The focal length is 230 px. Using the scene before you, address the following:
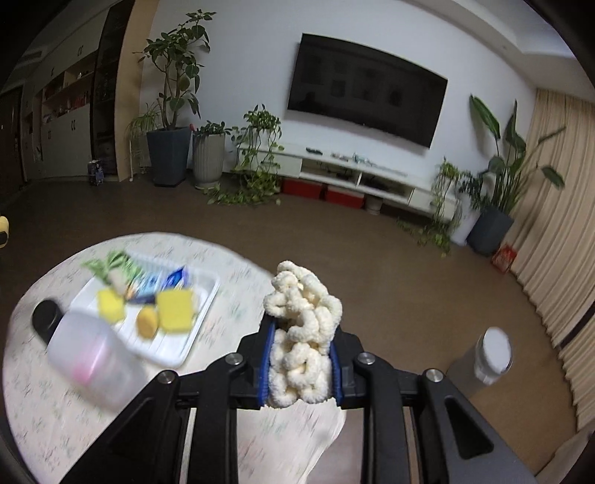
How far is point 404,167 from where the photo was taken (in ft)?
6.11

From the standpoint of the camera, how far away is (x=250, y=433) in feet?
0.75

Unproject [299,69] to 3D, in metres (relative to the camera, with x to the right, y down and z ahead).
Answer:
(0.011, -1.573, 1.419)

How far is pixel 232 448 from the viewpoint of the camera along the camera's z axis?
1.71 inches

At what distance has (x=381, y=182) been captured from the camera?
1.88 m

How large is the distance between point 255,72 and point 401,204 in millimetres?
1880

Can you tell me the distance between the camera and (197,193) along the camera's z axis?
5.703 feet

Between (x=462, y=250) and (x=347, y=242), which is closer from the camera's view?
(x=347, y=242)

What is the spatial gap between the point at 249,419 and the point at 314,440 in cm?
9.2

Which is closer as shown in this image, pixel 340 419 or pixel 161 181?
pixel 340 419

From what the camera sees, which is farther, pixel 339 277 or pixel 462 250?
pixel 462 250

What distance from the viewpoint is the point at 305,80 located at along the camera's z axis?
1.48m

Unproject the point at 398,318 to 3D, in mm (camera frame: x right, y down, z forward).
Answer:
(508, 306, 1056)

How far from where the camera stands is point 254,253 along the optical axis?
1269mm

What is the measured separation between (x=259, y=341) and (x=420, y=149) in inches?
89.22

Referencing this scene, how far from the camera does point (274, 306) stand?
0.338 ft

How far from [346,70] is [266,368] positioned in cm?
209.7
